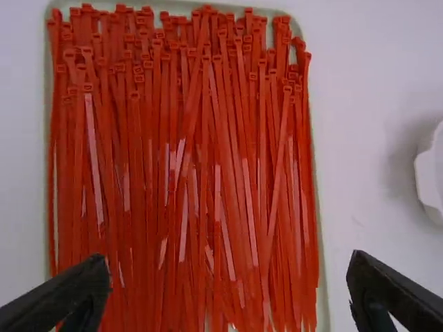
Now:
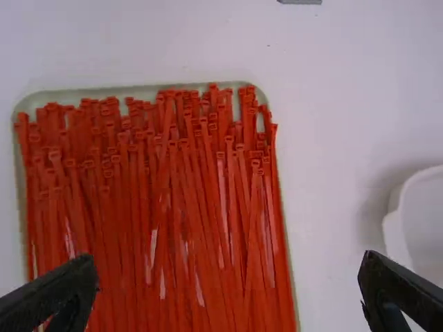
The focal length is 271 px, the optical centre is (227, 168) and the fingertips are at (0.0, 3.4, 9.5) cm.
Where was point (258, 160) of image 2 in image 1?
[290, 87]
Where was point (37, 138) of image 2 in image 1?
[69, 36]
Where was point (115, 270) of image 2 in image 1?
[138, 180]
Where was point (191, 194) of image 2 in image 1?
[221, 111]
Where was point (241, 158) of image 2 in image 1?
[274, 83]
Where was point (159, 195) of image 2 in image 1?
[189, 108]
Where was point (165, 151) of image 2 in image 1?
[198, 64]
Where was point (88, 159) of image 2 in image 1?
[120, 62]
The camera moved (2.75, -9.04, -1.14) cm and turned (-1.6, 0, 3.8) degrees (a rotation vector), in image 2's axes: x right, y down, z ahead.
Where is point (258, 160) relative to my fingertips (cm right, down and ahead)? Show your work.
In image 1: (290, 87)
Lens distortion: small
Without the rotation = (290, 87) rotated by (1.6, 0, -3.8) degrees = (285, 75)
Disparity in y = 75 - 160 = -85 px
Pixels from centre = 75 - 168 = -93 px
Depth = (focal length * move down - pixels from centre * move ahead) / disparity = (271 * (-9.04) - (-93) * (-1.14)) / (-85) = (-2449.84 - 106.02) / (-85) = -2555.86 / (-85) = 30.1 cm
Right of the camera = (x - centre x) * depth / focal length = (258 - 227) * 30.1 / 271 = 3.4 cm
Down from the camera = (y - centre y) * depth / focal length = (160 - 168) * 30.1 / 271 = -0.9 cm
Offset = (right, down, depth) - fingertips = (3.4, -0.9, 30.1) - (0.0, 3.4, 9.5) = (3.4, -4.3, 20.6) cm
Is that point where the fingertips would close? no
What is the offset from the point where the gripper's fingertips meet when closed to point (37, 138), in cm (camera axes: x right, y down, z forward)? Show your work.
In image 1: (69, 36)
Lens distortion: small
Without the rotation = (69, 36) rotated by (1.6, 0, -3.8) degrees = (58, 37)
Disparity in y = 37 - 138 = -101 px
Pixels from centre = 37 - 168 = -131 px
Depth = (focal length * move down - pixels from centre * move ahead) / disparity = (271 * (-9.04) - (-131) * (-1.14)) / (-101) = (-2449.84 - 149.34) / (-101) = -2599.18 / (-101) = 25.7 cm
Right of the camera ~ -18.2 cm
Down from the camera ~ -2.9 cm
Offset = (right, down, depth) - fingertips = (-18.2, -2.9, 25.7) - (0.0, 3.4, 9.5) = (-18.2, -6.3, 16.2) cm
Is that point where the fingertips would close? no
